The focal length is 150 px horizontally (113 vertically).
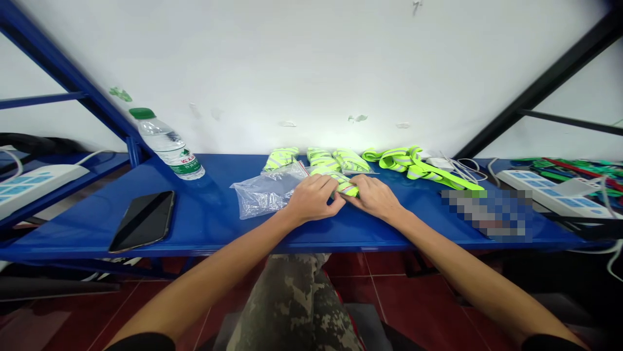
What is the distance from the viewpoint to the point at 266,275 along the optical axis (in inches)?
14.02

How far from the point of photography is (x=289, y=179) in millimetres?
365

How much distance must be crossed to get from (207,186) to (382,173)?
1.893ft

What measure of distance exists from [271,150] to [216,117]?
0.201 metres

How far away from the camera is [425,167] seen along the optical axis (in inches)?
18.01

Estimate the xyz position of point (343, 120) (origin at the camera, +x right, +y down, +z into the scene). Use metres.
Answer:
(0.116, -0.264, 0.550)

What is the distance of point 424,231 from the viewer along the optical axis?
26.9 cm

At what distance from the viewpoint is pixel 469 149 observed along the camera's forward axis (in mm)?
566

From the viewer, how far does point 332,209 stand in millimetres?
278

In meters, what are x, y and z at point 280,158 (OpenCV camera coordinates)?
(-0.090, -0.071, 0.454)

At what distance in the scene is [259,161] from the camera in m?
0.591

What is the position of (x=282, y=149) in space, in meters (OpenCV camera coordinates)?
(-0.094, -0.115, 0.502)

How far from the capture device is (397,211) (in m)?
0.297

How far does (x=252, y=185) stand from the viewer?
0.350 m

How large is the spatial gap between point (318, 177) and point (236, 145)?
385 millimetres
